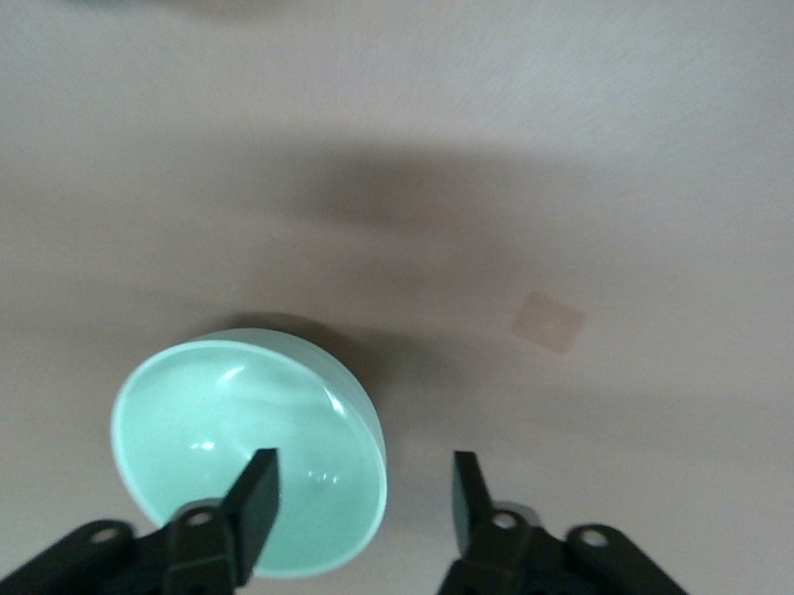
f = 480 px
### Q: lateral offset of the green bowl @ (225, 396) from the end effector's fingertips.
Left 0.080 m

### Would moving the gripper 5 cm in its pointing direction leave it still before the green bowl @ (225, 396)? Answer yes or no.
Yes

